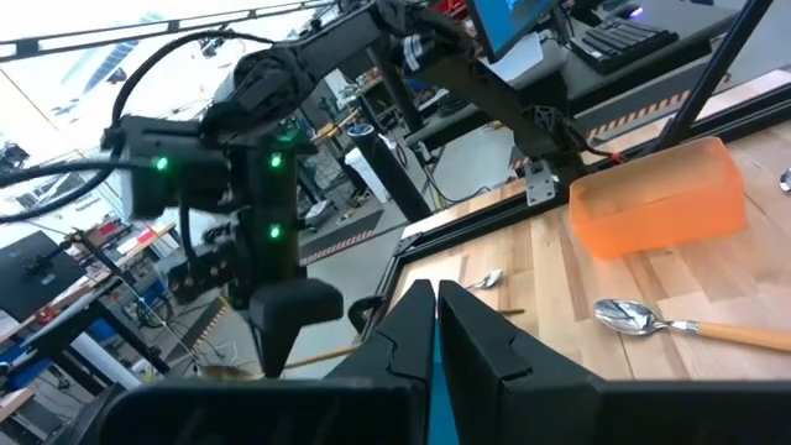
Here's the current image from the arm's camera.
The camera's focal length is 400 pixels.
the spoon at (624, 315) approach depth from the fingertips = 26.7 centimeters
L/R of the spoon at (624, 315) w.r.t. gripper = Right
